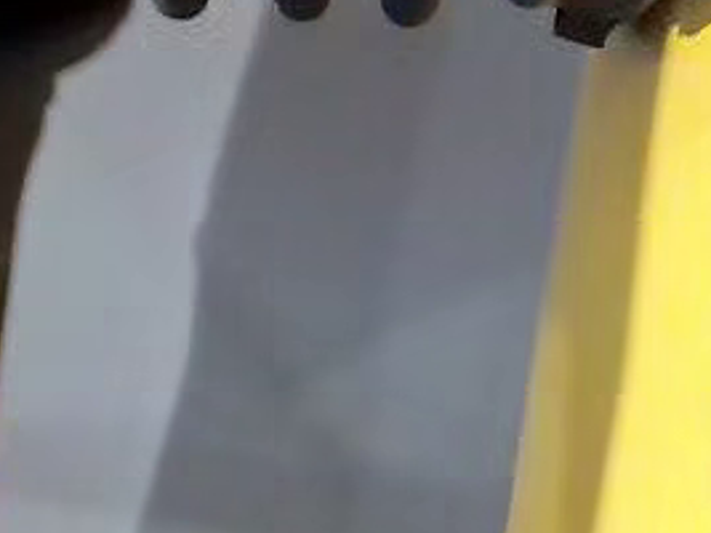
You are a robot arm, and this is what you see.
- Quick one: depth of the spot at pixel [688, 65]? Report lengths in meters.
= 0.229
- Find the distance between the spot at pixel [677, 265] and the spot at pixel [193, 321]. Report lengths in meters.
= 0.579
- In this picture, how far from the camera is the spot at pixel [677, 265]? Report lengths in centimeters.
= 21.3
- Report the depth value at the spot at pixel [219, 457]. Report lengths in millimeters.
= 735
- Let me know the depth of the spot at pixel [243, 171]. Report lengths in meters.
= 0.759
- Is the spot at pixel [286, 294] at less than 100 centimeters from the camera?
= Yes.
